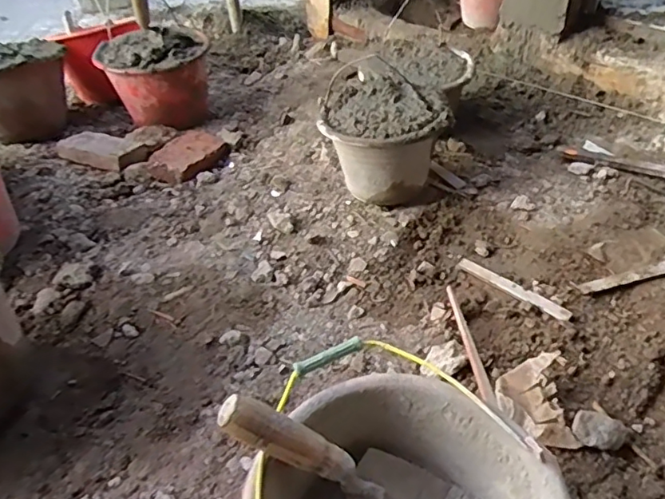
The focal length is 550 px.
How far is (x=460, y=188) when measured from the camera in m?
1.117

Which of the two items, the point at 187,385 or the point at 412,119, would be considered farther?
the point at 412,119

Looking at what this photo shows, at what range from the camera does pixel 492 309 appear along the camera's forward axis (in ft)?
2.874

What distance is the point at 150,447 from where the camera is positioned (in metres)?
0.776

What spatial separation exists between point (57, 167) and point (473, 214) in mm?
963

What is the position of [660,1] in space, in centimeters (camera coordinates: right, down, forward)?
(91.2, -68.6, 140.1)

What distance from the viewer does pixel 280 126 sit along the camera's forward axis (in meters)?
1.440

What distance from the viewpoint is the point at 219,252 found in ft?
3.444

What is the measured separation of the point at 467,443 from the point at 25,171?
1.171m

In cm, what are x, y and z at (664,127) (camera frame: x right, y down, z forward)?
(78.9, -28.9, 121.8)

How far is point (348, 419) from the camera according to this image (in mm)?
590

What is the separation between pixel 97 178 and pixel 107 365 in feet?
1.785

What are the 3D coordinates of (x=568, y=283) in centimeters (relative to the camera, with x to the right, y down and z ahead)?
(40.0, 5.6, 90.3)

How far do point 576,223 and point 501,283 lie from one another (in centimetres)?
22.1

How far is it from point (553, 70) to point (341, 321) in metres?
0.953

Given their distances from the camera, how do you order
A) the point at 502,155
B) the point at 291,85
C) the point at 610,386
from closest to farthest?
1. the point at 610,386
2. the point at 502,155
3. the point at 291,85

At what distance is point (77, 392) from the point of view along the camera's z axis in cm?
87.5

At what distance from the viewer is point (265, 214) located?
112.2 cm

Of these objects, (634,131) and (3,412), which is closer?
(3,412)

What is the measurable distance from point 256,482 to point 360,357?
1.165ft

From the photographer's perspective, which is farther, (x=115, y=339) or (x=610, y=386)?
(x=115, y=339)

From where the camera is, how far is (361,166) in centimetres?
101.2

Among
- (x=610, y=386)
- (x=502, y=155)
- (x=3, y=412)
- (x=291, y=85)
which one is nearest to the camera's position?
(x=610, y=386)
